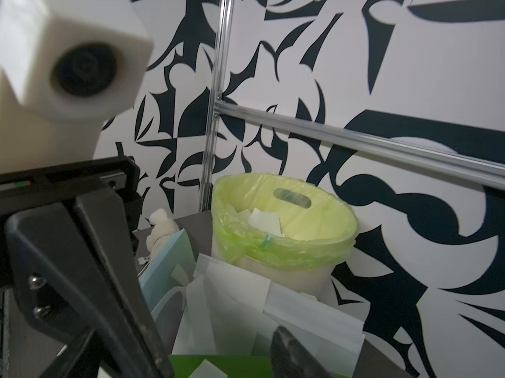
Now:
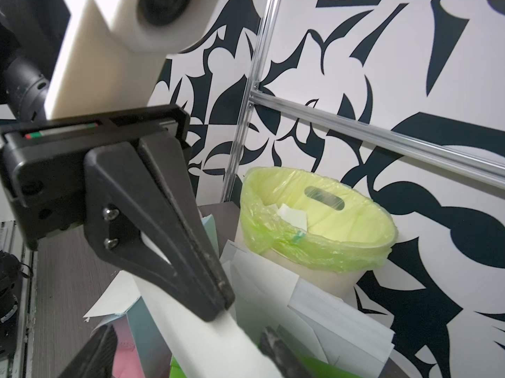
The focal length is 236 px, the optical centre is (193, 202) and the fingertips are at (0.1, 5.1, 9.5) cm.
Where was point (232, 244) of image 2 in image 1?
[205, 257]
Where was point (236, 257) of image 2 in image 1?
[209, 270]
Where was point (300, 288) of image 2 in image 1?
[273, 292]
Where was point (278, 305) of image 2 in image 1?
[254, 312]
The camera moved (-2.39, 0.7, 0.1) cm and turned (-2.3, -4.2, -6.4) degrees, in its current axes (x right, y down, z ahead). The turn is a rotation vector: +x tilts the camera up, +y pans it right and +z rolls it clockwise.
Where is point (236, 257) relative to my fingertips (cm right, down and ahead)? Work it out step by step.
Same point in image 1: (209, 270)
Lens distortion: small
Corrected for the turn = (209, 270) rotated by (2.3, 4.2, 6.4) degrees = (219, 263)
Shift in x = 219 - 236 = -17 px
Pixels from centre = 219 - 193 = 26 px
Depth = (focal length * move right - pixels from centre * move ahead) / shift = (236 * (-2.39) - 26 * 0.1) / (-17) = (-564.04 - 2.6) / (-17) = -566.64 / (-17) = 33.3 cm
Right of the camera ≈ 6.0 cm
Down from the camera ≈ 7.3 cm
Offset = (right, down, depth) - fingertips = (6.0, 7.3, 33.3) - (0.1, 5.1, 9.5) = (5.9, 2.2, 23.8) cm
Between the fingers? no
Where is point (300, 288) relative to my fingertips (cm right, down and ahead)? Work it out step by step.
Same point in image 1: (273, 292)
Lens distortion: small
Corrected for the turn = (273, 292) rotated by (2.3, 4.2, 6.4) degrees = (281, 293)
Shift in x = 281 - 300 = -19 px
Pixels from centre = 281 - 193 = 88 px
Depth = (focal length * move right - pixels from centre * move ahead) / shift = (236 * (-2.39) - 88 * 0.1) / (-19) = (-564.04 - 8.8) / (-19) = -572.84 / (-19) = 30.1 cm
Right of the camera ≈ 13.7 cm
Down from the camera ≈ 10.4 cm
Offset = (right, down, depth) - fingertips = (13.7, 10.4, 30.1) - (0.1, 5.1, 9.5) = (13.6, 5.3, 20.6) cm
Between the fingers? no
